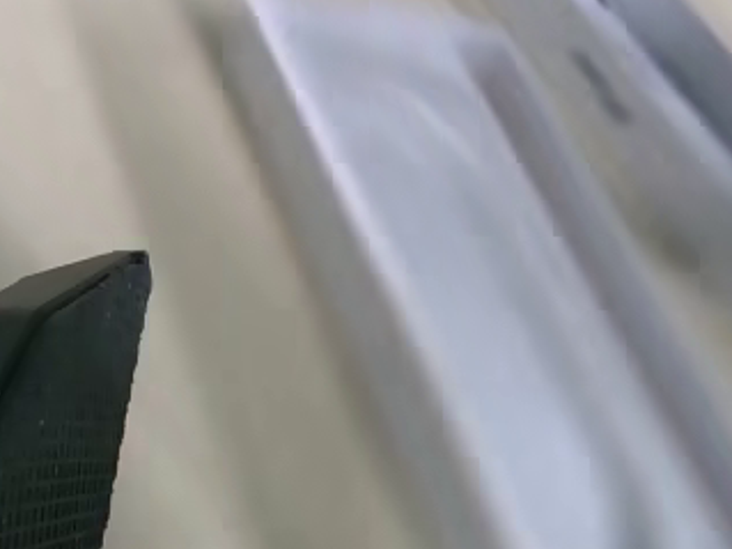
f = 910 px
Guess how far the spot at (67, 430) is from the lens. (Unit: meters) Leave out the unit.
0.078
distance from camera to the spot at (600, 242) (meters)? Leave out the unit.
0.266
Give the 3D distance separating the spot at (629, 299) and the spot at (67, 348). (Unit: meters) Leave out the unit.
0.206
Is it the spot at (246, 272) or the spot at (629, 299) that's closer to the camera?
spot at (246, 272)
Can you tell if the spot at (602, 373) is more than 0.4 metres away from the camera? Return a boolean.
false
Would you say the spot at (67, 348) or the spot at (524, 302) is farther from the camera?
spot at (524, 302)
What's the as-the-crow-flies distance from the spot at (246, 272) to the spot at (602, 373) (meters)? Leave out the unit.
0.101
